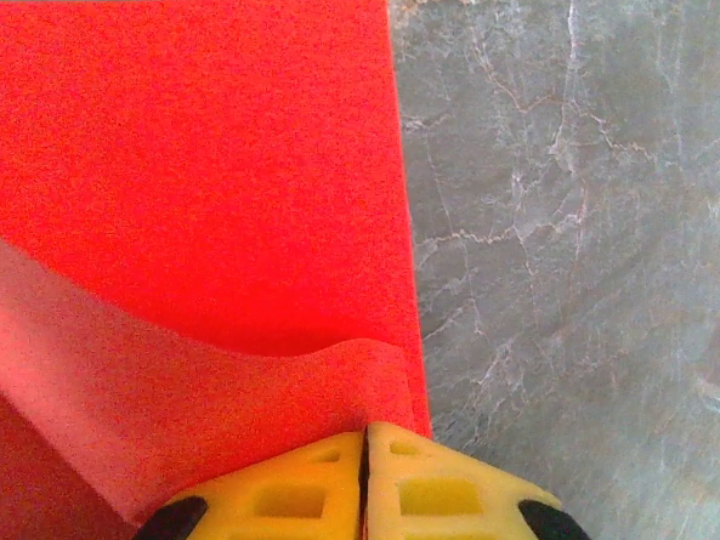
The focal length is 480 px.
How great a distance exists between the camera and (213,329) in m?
0.069

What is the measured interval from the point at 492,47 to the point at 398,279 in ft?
0.178

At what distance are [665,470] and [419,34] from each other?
0.238 meters

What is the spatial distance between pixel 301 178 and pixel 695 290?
0.211 meters

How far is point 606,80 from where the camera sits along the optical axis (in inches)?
5.27

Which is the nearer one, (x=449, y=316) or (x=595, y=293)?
(x=449, y=316)

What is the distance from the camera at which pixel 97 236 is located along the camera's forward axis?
0.059m

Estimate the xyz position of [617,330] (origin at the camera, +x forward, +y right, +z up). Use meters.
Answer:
(0.165, 0.089, -0.021)

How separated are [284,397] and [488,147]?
69 millimetres

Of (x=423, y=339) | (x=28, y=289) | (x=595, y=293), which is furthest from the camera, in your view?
(x=595, y=293)

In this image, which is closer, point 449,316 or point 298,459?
point 298,459

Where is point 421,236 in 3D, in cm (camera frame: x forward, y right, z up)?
(9.7, 1.2, 0.7)

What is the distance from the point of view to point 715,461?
289mm

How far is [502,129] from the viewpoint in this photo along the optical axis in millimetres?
108

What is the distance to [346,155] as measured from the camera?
0.258 ft

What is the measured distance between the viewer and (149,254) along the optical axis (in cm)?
6.3

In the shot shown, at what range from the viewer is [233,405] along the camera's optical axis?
0.228 ft

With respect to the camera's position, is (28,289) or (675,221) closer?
(28,289)

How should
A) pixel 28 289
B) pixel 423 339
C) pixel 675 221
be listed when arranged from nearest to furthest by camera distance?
pixel 28 289 < pixel 423 339 < pixel 675 221

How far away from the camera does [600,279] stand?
15.1 centimetres

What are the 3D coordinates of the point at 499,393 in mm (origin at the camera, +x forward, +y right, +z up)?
(124, 36, -32)

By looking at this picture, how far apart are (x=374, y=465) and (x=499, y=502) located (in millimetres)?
19
